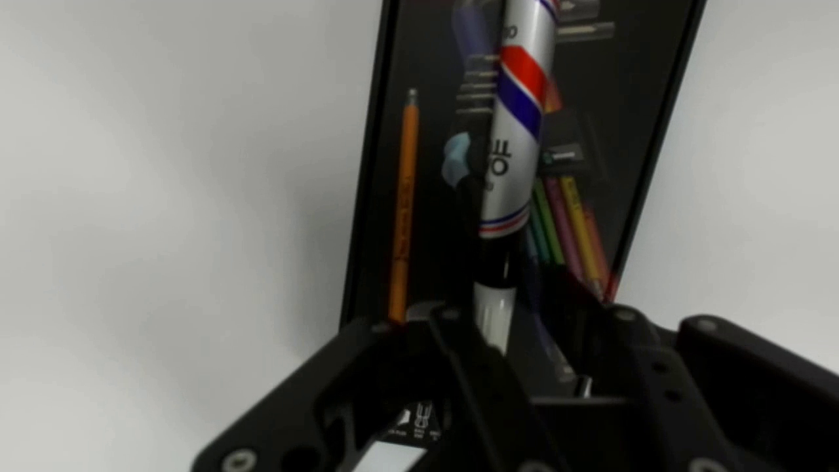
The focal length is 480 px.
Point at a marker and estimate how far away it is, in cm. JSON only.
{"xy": [528, 31], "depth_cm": 13.6}
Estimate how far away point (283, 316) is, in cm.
21.1
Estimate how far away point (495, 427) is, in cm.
7.9
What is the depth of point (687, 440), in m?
0.07
